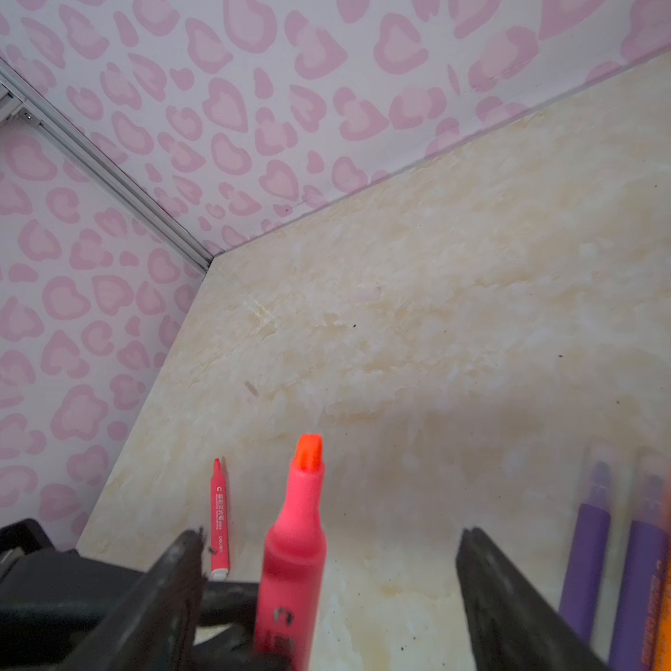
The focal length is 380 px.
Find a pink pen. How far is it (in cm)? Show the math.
Pixel: (284, 623)
Edges: (264, 546), (325, 556)
Span in pixels = sqrt((325 - 264)**2 + (556 - 546)**2) = 62 px
Physical span ~ 1.5 cm
Distance from the camera = focal length * physical span / span in pixels = 380 * 1.5 / 62 = 9.2 cm
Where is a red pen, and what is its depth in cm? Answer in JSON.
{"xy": [221, 546], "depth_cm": 36.5}
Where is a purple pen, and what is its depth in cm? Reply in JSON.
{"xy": [579, 599], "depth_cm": 19.8}
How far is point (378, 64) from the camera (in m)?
0.472
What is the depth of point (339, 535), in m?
0.308
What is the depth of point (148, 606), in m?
0.069
